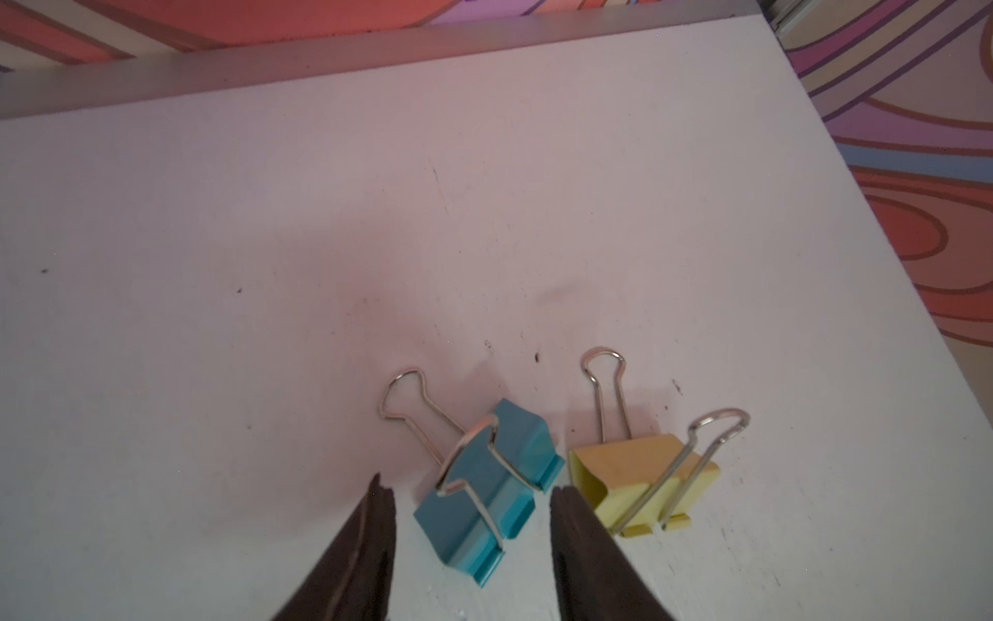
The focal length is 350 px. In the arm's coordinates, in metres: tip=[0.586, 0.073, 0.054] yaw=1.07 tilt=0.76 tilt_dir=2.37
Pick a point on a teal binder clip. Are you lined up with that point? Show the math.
Teal binder clip: at (484, 500)
Going straight down, the gripper lands at: (470, 495)
Error right in the image: about 0.005 m
Error up in the image: about -0.002 m
Image right, in the arm's axes = (cos(yaw), sin(yaw)) = (cos(1.07), sin(1.07)) = (0.480, 0.877)
Image up, in the arm's axes = (-sin(yaw), cos(yaw)) = (-0.877, 0.480)
Move = error right * image right + error up * image up = 0.005 * (0.480, 0.877) + (-0.002) * (-0.877, 0.480) = (0.004, 0.003) m
Target = tip + move = (0.586, 0.073) + (0.004, 0.003) = (0.590, 0.076) m
Length of the move = sqrt(0.004^2 + 0.003^2) = 0.005 m
Lined up (within 0.02 m)? 0.005 < 0.02, so yes
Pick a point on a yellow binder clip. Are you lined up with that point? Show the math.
Yellow binder clip: at (640, 479)
Going straight down, the gripper lands at: (470, 495)
Error right in the image: about 0.060 m
Error up in the image: about 0.003 m
Image right, in the arm's axes = (cos(yaw), sin(yaw)) = (cos(1.07), sin(1.07)) = (0.480, 0.877)
Image up, in the arm's axes = (-sin(yaw), cos(yaw)) = (-0.877, 0.480)
Move = error right * image right + error up * image up = 0.060 * (0.480, 0.877) + 0.003 * (-0.877, 0.480) = (0.026, 0.054) m
Target = tip + move = (0.586, 0.073) + (0.026, 0.054) = (0.612, 0.127) m
Length of the move = sqrt(0.026^2 + 0.054^2) = 0.060 m
Lined up (within 0.02 m)? 0.060 >= 0.02, so no
